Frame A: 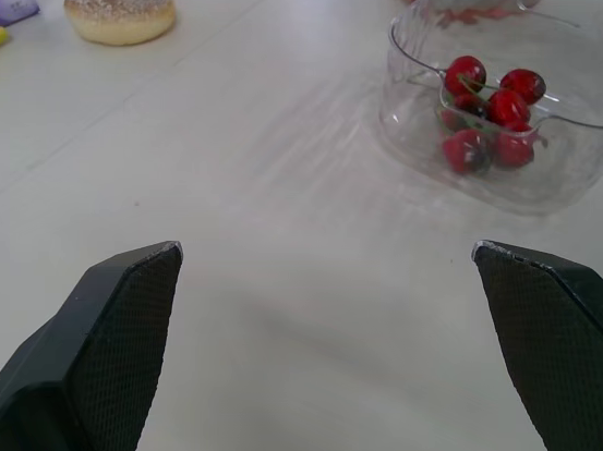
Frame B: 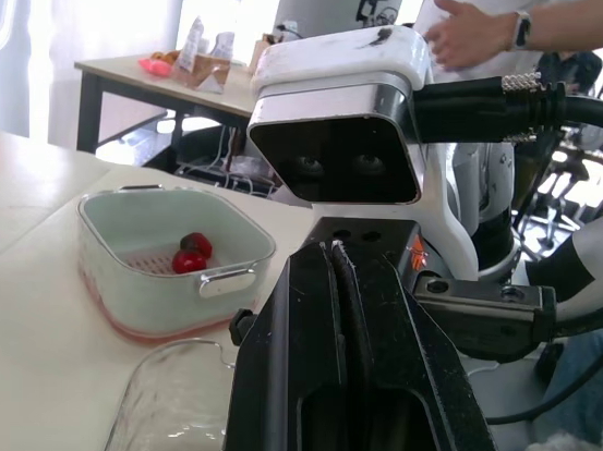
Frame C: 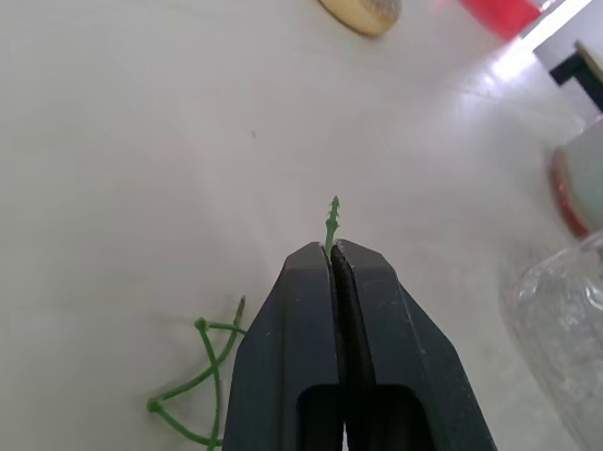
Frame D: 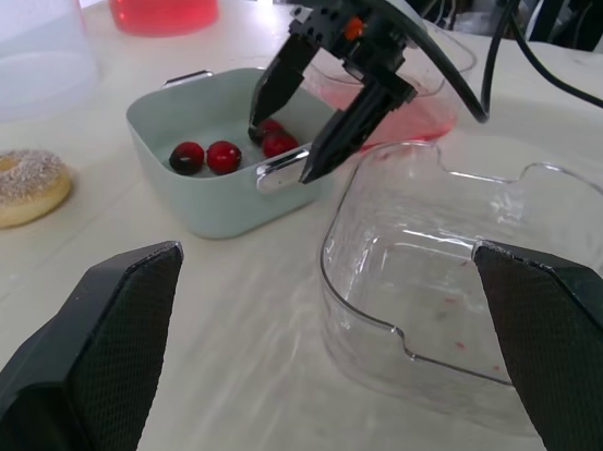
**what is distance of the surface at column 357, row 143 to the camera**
24.9 cm.

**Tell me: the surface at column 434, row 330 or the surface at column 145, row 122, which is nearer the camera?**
The surface at column 434, row 330.

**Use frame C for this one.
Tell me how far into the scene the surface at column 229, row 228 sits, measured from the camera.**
16.9 cm.

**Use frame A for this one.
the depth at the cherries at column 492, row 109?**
30.1 cm.

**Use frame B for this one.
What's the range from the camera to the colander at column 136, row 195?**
42.2 cm.

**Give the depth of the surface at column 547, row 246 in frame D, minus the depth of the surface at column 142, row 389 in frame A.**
23.4 cm.

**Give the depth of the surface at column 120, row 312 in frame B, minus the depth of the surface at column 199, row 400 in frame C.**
19.4 cm.

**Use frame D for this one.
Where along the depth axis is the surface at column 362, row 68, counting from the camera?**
23.1 cm.

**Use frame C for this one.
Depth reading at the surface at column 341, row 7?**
34.3 cm.

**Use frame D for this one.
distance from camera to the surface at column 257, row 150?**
38.6 cm.

